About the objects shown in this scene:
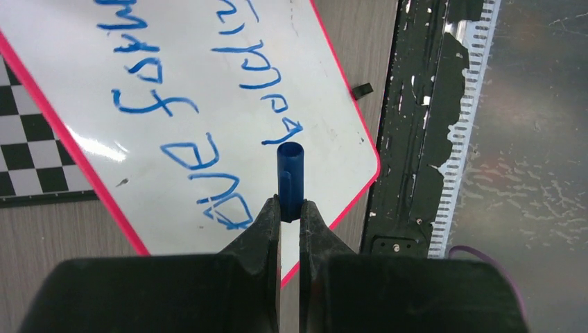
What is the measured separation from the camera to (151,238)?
0.198 metres

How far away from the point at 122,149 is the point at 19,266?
1.397 ft

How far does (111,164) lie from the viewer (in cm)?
18.8

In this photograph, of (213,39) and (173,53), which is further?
(213,39)

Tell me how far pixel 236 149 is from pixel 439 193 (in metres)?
0.329

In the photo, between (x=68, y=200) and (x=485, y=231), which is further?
(x=485, y=231)

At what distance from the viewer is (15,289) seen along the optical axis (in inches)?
17.94

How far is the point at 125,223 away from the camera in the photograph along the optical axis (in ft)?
0.622

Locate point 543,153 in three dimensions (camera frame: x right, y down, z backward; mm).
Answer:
(364, -22, -432)

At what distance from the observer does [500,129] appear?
1.386 feet

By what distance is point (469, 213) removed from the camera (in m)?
0.450

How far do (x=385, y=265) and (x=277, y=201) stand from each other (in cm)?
9.9

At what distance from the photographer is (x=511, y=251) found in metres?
0.467

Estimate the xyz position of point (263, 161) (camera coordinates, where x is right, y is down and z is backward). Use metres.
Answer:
(-0.028, -0.006, -0.271)

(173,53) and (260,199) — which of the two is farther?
(260,199)

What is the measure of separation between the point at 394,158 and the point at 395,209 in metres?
0.077

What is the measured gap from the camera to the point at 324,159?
32.8 cm

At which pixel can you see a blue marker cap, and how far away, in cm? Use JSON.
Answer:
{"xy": [290, 170], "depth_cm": 12.2}
